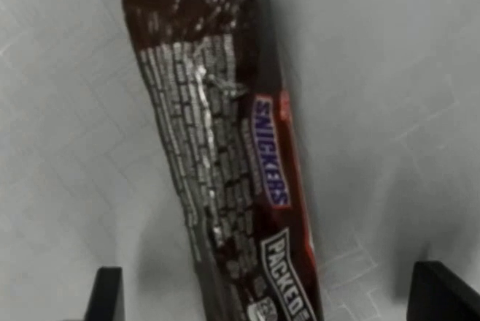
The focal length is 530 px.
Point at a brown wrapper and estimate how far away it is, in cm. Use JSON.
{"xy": [199, 14], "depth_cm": 12.2}
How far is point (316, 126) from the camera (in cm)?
15.2
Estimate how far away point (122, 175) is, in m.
0.163
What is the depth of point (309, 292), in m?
0.152
